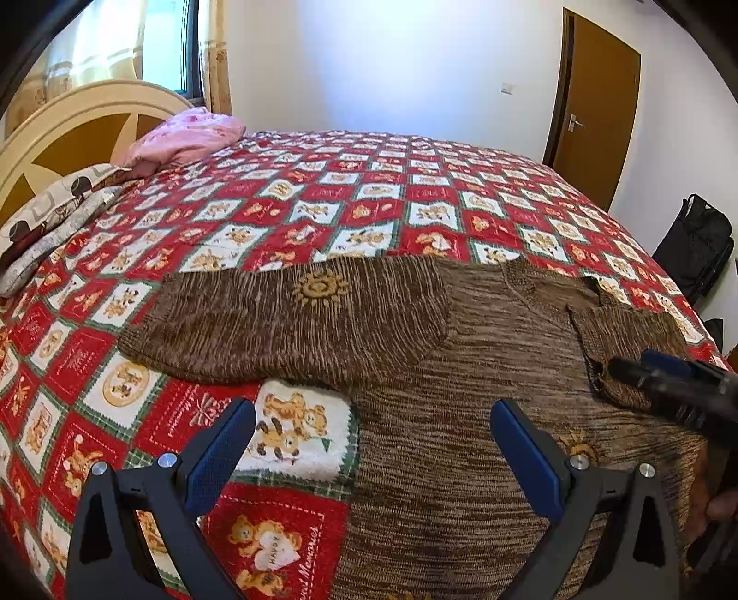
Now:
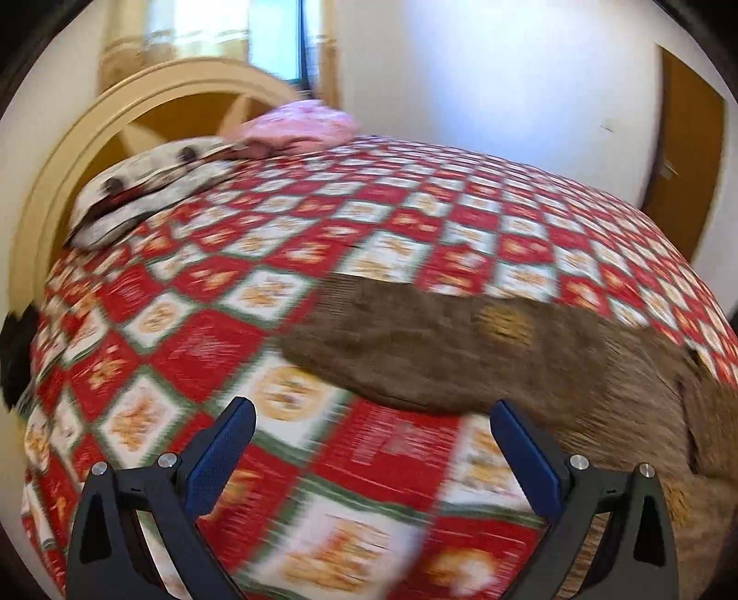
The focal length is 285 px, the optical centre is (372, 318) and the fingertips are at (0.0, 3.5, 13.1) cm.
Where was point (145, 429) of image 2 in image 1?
[41, 435]
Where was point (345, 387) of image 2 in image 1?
[163, 371]
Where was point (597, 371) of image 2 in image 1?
[433, 319]
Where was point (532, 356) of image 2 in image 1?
[345, 314]
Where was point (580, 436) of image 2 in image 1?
[400, 394]
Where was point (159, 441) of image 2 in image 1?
[50, 442]
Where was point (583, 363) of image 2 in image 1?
[413, 312]
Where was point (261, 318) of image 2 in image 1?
[114, 326]
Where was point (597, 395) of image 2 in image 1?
[429, 345]
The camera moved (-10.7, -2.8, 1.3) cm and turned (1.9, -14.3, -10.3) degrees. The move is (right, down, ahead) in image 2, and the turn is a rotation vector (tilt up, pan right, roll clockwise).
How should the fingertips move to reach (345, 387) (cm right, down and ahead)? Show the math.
Match in image 1: (163, 371)
Lens distortion: too large to triangulate
Estimated depth: about 21.1 cm
Right of the camera: about -2.0 cm
Down from the camera: about 5.3 cm
Offset = (right, down, depth) - fingertips = (-2.0, 5.3, 21.1) - (0.0, 3.5, 13.1) = (-2.0, 1.8, 8.0) cm
Between the fingers? no
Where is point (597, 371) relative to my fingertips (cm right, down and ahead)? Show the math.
Match in image 1: (433, 319)
Lens distortion: too large to triangulate
Estimated depth: about 20.2 cm
Right of the camera: about 21.3 cm
Down from the camera: about 5.0 cm
Offset = (right, down, depth) - fingertips = (21.3, 5.0, 20.2) - (0.0, 3.5, 13.1) = (21.3, 1.5, 7.1) cm
Between the fingers? no
